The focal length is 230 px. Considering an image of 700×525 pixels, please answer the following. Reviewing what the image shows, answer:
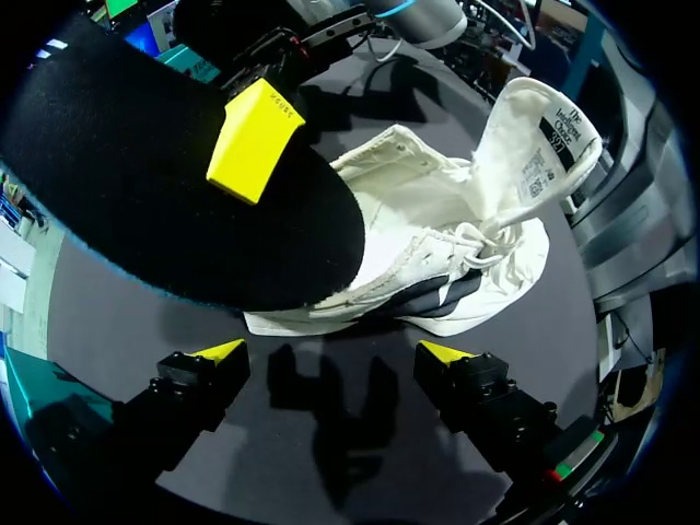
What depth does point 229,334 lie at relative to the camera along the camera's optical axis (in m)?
0.174

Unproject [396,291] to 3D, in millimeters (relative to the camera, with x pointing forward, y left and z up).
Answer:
(109, -26, -14)

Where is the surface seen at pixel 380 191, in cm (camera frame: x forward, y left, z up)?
(13.7, -2.3, 4.3)

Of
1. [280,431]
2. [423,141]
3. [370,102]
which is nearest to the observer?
[280,431]

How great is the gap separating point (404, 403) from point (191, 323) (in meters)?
0.196

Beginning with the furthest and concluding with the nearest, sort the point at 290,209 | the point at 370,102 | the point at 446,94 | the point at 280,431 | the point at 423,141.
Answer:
the point at 446,94 → the point at 370,102 → the point at 423,141 → the point at 280,431 → the point at 290,209

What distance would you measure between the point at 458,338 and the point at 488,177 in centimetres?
13.3

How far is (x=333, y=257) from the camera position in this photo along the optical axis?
0.107m

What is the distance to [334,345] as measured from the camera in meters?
0.174

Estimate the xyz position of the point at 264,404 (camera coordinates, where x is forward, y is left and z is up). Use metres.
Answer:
(0.153, 0.062, -0.114)

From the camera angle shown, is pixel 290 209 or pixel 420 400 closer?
pixel 290 209

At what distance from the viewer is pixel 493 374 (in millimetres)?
64

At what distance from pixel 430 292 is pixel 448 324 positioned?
53mm

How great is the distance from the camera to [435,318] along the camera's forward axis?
148 millimetres

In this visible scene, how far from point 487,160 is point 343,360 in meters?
0.171

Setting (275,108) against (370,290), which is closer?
(275,108)

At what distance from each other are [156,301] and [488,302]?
299 millimetres

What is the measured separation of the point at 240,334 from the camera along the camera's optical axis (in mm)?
174

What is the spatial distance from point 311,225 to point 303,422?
0.151 meters

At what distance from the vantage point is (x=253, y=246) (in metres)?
0.072

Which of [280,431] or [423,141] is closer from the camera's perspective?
[280,431]

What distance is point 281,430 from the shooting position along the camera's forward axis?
0.144 m

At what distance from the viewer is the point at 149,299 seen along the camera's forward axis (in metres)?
0.181
